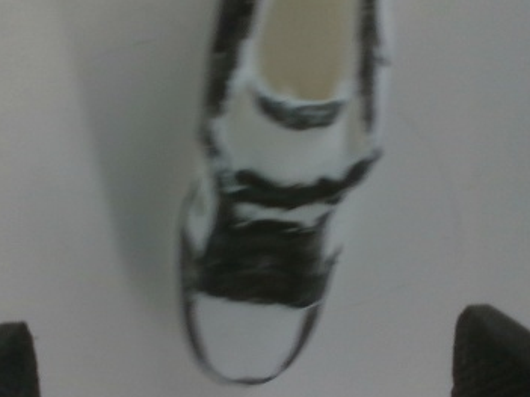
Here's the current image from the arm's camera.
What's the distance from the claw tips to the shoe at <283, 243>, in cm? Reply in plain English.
From the fingertips, the distance to the shoe at <283, 243> comes to 8.6 cm.

